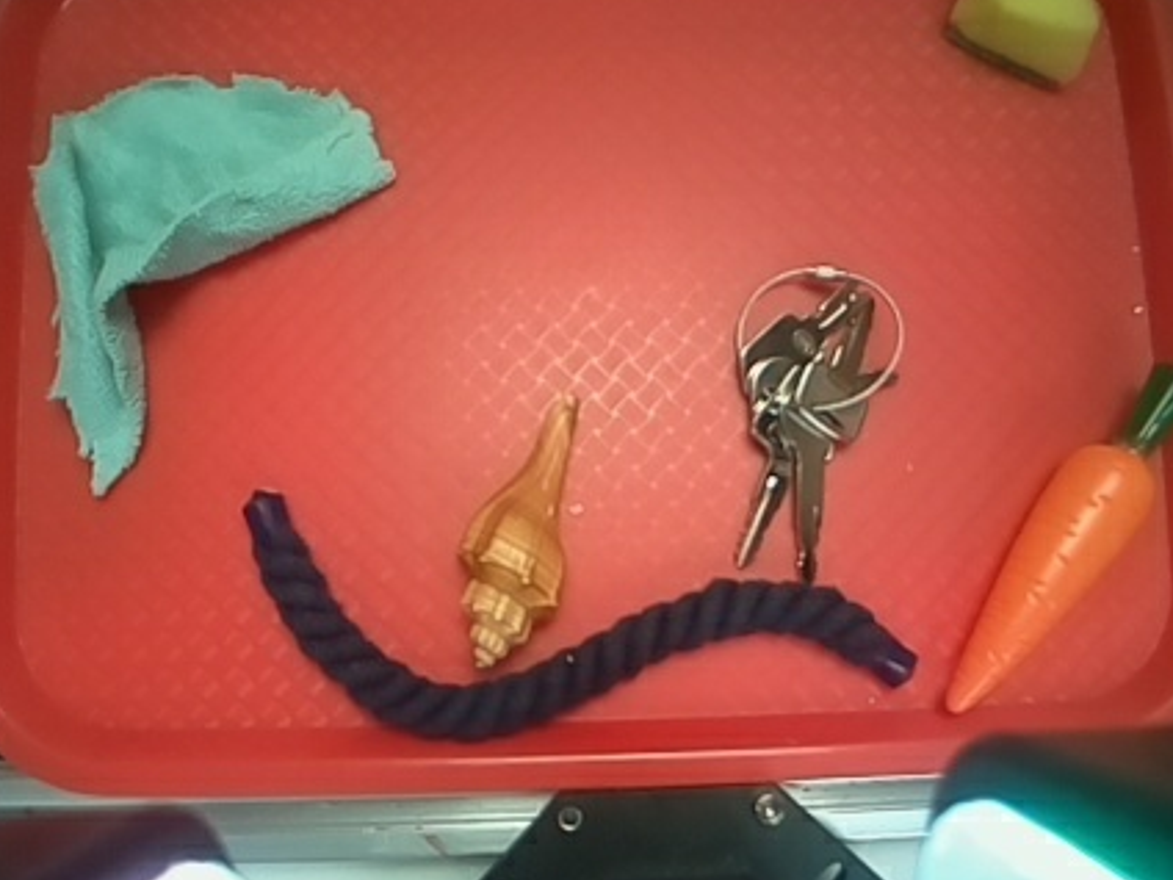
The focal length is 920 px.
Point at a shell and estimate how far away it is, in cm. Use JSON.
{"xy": [515, 560], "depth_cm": 25.7}
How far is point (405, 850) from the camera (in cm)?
27.7
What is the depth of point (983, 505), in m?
0.288
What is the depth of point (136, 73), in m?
0.290
